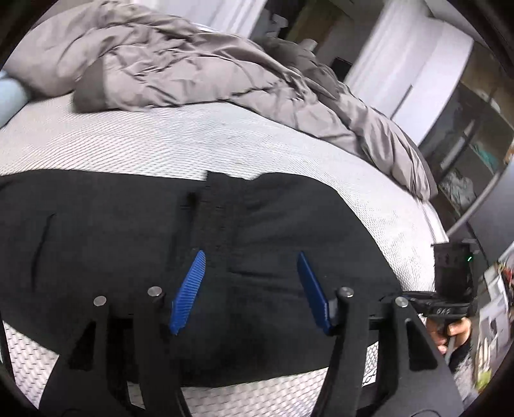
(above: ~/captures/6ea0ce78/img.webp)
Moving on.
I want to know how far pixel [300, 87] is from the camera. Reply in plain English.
Maybe 61.7 centimeters.
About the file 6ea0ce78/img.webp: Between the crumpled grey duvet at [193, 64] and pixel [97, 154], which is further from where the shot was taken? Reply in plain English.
Looks like the crumpled grey duvet at [193, 64].
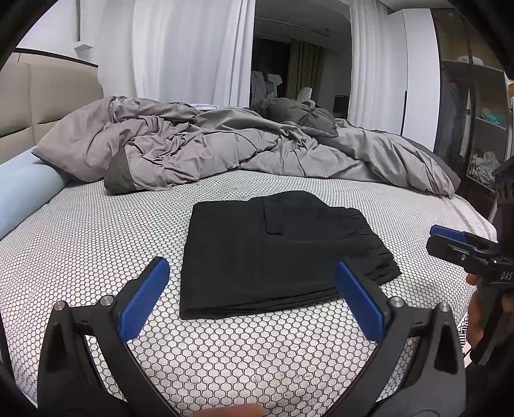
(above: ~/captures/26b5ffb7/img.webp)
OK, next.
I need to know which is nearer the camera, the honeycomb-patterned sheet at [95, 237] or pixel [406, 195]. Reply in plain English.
Should be the honeycomb-patterned sheet at [95, 237].
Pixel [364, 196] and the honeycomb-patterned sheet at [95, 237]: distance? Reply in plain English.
The distance is about 69.5 centimeters.
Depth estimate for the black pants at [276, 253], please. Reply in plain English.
I'd estimate 25.6 centimeters.
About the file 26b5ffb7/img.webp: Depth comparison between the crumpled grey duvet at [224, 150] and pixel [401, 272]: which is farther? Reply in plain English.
The crumpled grey duvet at [224, 150] is deeper.
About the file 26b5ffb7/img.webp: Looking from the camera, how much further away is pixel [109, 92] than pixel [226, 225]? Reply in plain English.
By about 96.5 centimeters.
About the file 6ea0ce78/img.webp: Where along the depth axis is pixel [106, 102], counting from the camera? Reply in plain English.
Close to 30.7 centimeters.
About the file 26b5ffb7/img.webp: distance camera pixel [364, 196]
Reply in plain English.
Around 54.2 centimeters.
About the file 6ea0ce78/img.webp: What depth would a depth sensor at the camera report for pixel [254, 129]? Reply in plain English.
Roughly 49.2 centimeters from the viewpoint.
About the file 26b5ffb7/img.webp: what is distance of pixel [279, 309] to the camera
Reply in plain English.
Depth: 19.7 centimeters.
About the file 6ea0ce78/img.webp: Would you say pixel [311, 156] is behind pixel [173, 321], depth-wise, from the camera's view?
yep
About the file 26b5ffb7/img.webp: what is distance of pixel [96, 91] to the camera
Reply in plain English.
I'd estimate 112.2 centimeters.
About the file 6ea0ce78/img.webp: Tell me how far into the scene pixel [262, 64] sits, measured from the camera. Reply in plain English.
56.6 centimeters from the camera.
